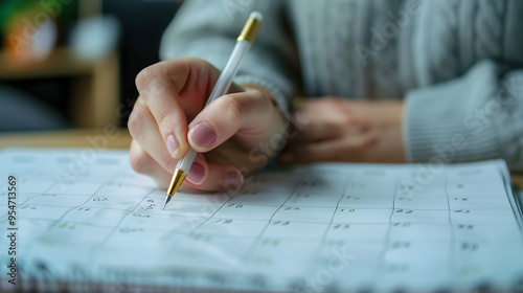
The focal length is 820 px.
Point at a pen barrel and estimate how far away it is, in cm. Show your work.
Location: (219, 92)
Edges: (182, 170), (245, 40)
Span in pixels = sqrt((245 - 182)^2 + (170 - 40)^2) = 144 px
True span: about 8.8 cm
Distance from the camera = focal length * true span / span in pixels = 820 * 8.8 / 144 = 50.1 cm
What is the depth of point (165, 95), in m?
0.48
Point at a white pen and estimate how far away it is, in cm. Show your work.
Location: (218, 93)
Edges: (163, 208), (257, 14)
Span in pixels = sqrt((257 - 163)^2 + (208 - 14)^2) = 216 px
True span: about 13.3 cm
Distance from the camera = focal length * true span / span in pixels = 820 * 13.3 / 216 = 50.5 cm
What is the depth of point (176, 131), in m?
0.47
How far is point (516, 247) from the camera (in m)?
0.40
